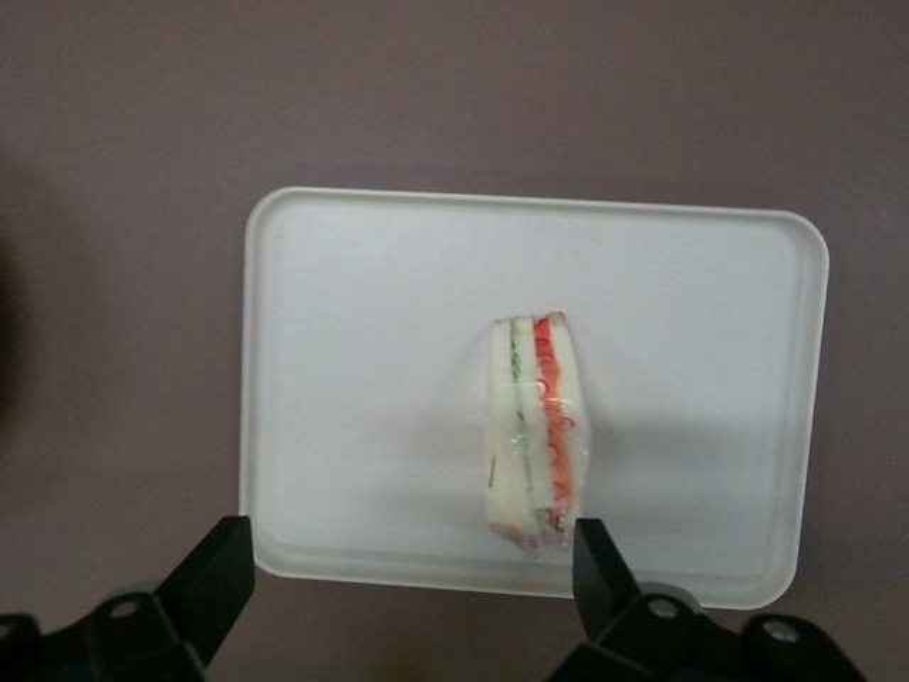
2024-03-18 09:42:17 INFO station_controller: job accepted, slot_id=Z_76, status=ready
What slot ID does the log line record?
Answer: The log line records the slot ID Z_76.
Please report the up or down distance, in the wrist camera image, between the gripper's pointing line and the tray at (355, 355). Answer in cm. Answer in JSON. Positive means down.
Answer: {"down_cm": -1.2}
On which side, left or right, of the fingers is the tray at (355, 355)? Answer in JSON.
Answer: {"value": "left"}
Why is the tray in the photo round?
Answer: The tray isn't round; it is rectangular with rounded corners.
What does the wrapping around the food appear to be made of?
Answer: It appears to be made of clear plastic film.
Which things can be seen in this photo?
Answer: A wrapped sandwich, a white tray, a brownish surface and the black jaws of a gripper are in view.
